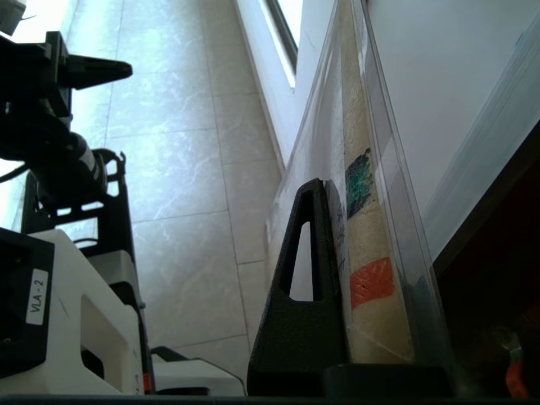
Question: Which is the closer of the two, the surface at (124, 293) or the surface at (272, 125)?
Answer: the surface at (124, 293)

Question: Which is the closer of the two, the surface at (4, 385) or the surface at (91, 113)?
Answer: the surface at (4, 385)

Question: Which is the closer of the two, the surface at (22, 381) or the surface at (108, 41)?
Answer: the surface at (22, 381)

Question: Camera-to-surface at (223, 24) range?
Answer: 289 cm

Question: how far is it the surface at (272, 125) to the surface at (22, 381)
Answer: 188 cm

